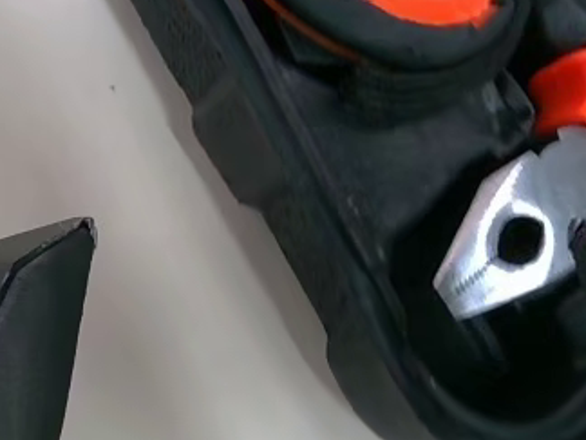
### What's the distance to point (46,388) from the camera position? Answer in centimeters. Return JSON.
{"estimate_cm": 7.9}

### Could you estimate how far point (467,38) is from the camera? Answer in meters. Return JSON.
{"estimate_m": 0.124}

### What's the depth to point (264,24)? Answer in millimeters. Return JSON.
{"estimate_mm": 115}

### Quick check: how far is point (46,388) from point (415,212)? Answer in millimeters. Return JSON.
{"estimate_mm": 68}

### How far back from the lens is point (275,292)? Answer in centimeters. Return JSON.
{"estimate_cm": 13.5}

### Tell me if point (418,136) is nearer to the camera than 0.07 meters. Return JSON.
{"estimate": false}

